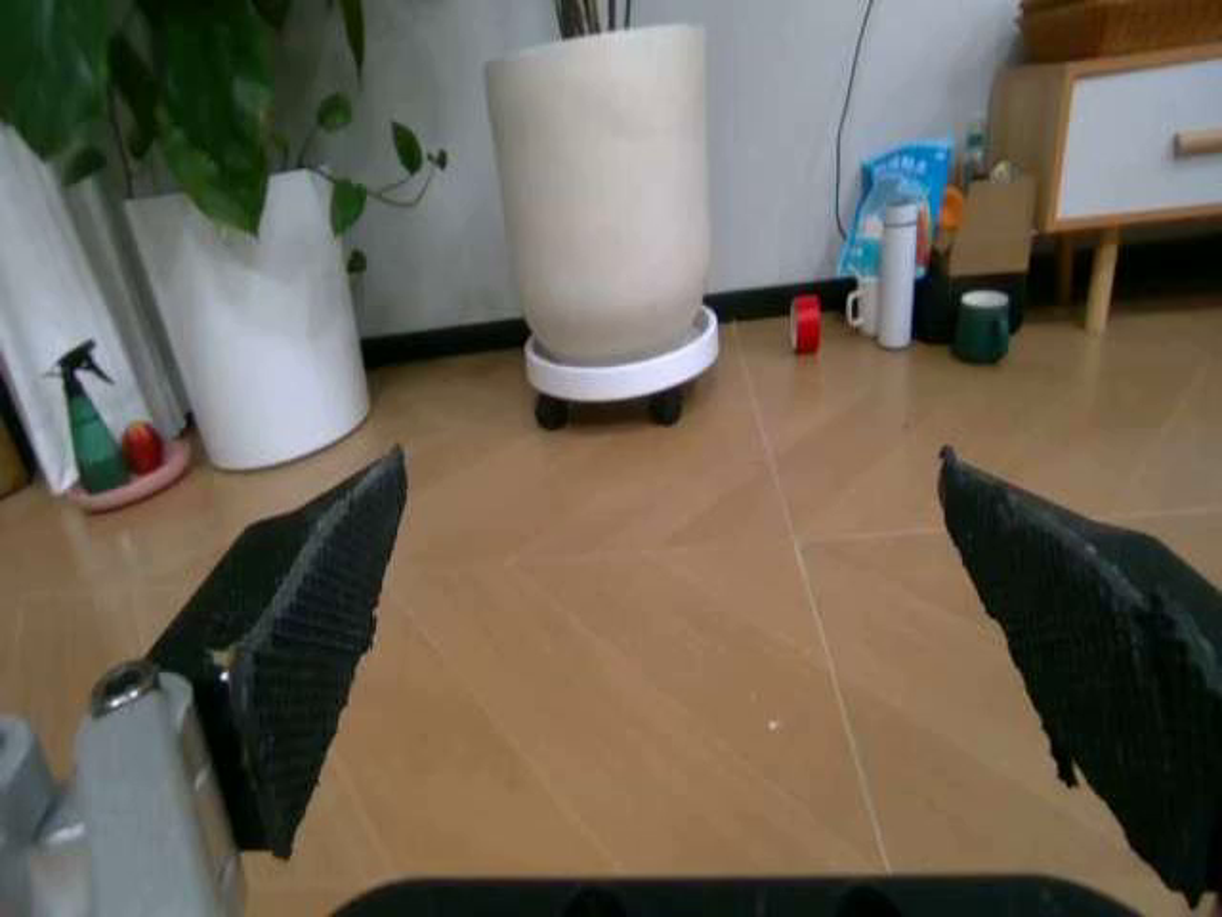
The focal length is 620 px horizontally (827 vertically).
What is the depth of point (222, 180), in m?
1.035
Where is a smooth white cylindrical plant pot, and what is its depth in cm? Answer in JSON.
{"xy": [596, 115], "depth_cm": 98.1}
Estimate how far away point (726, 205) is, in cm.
152.4
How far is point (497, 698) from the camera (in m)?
0.691
